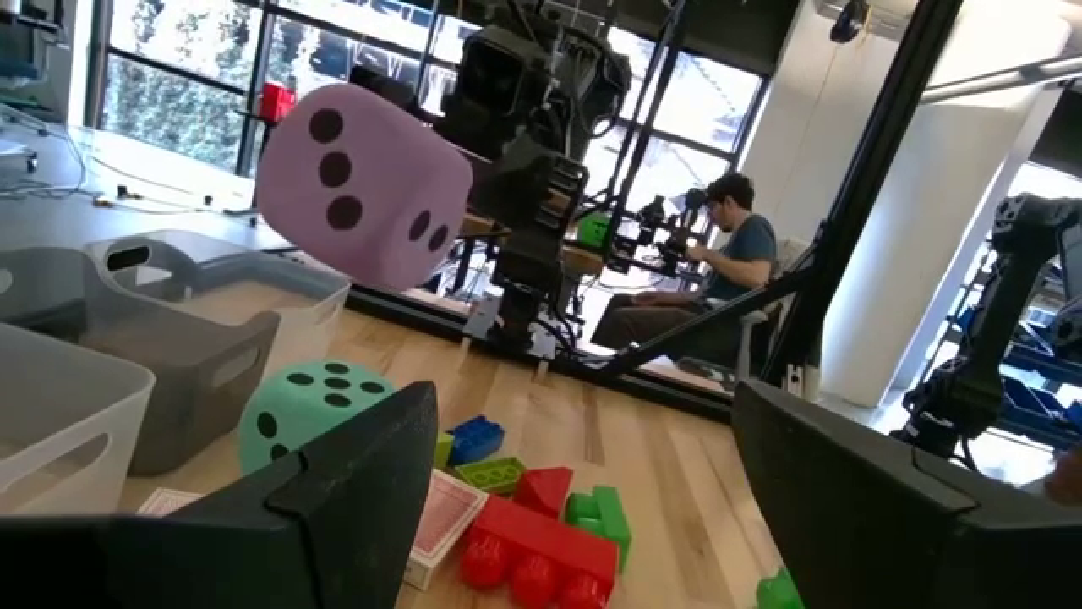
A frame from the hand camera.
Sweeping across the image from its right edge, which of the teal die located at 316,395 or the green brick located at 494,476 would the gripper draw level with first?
The green brick.

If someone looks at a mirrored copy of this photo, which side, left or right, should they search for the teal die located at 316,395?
Right.

